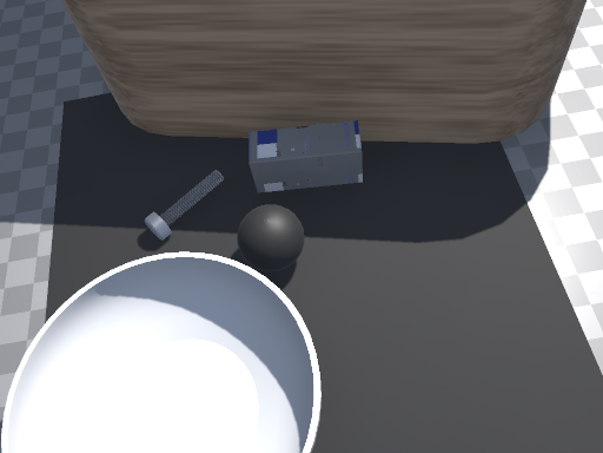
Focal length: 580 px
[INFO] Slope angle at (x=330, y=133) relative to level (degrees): 0°
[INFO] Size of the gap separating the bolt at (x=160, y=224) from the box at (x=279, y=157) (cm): 2.3 centimeters
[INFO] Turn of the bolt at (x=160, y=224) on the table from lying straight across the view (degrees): 45°
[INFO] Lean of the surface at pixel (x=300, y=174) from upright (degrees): 0°
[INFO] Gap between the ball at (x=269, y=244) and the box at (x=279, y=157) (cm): 2.9 centimeters
